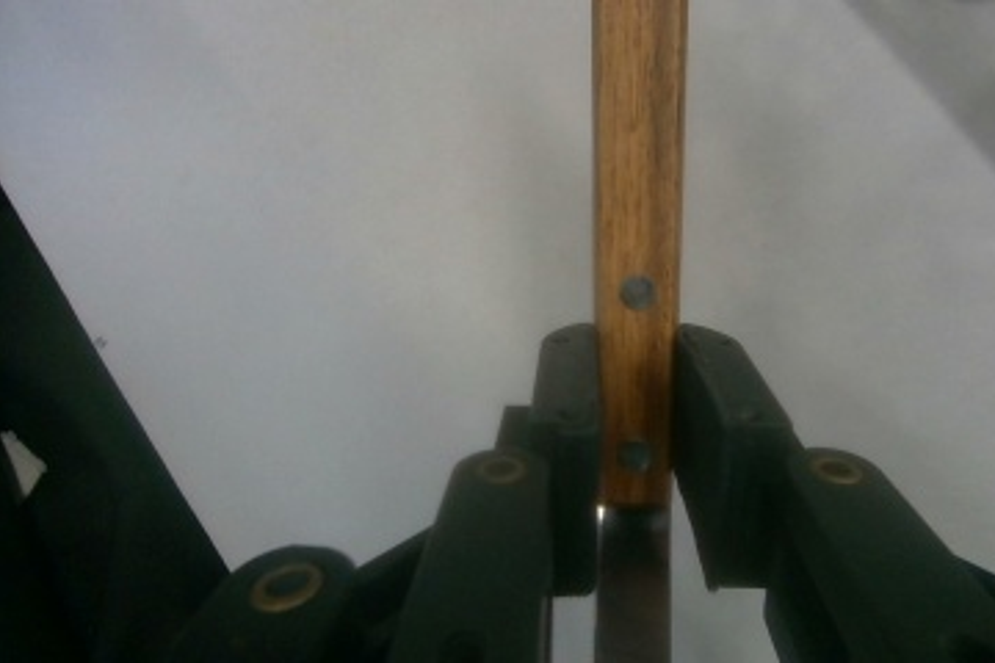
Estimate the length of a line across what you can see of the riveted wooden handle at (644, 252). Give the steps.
Real size: about 1.1 cm
Opposite edges: (595, 252), (678, 252)
Apparent size = 678 - 595 = 83 px
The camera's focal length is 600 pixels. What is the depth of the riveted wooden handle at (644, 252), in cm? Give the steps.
Depth = focal length * real size / apparent size = 600 * 1.1 / 83 = 8.0 cm
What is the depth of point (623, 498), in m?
0.086
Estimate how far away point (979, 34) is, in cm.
16.2
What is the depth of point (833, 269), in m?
0.153
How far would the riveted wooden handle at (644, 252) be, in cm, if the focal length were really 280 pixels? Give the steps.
Depth = focal length * real size / apparent size = 280 * 1.1 / 83 = 3.7 cm
